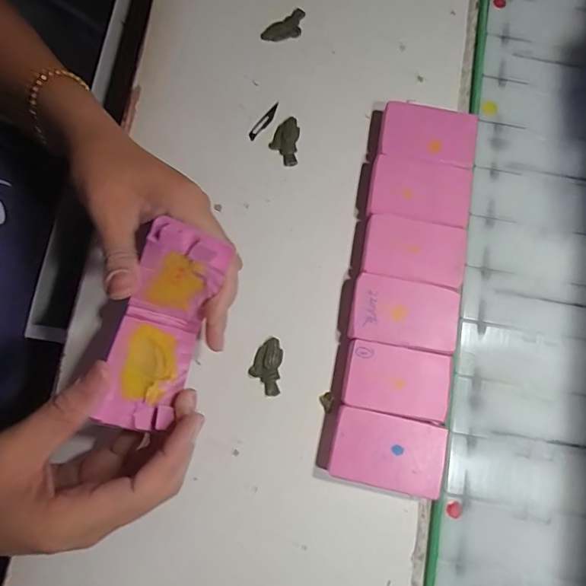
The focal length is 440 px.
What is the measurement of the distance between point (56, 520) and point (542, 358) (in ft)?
0.998

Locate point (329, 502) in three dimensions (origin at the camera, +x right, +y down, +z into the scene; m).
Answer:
(0.024, 0.137, 0.290)

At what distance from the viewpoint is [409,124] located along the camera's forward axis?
0.319m

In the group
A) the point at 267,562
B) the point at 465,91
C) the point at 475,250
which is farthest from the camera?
the point at 465,91

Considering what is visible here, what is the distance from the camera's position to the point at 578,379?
0.303 meters

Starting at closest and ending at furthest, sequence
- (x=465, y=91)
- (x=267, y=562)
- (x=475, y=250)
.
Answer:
1. (x=267, y=562)
2. (x=475, y=250)
3. (x=465, y=91)

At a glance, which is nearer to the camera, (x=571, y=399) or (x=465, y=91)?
(x=571, y=399)

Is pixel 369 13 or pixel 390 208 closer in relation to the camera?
pixel 390 208

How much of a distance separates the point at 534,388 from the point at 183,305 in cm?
23.9

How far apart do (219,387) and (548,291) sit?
0.788ft

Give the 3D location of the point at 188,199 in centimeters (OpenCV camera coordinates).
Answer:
(-6.1, -5.5, 25.7)

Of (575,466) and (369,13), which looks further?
(369,13)

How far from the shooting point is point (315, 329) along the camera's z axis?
12.20 inches

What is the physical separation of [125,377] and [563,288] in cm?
29.8

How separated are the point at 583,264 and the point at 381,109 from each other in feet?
0.614

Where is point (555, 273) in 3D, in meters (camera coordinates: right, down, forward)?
(0.187, -0.014, 0.315)

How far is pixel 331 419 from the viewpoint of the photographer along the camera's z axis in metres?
0.299

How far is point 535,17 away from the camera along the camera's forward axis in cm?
35.1

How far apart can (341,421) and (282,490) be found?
6.0cm

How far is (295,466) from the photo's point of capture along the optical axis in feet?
0.961

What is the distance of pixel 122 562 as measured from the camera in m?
0.276

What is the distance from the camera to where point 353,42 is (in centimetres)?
35.0

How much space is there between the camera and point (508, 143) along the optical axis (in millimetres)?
330
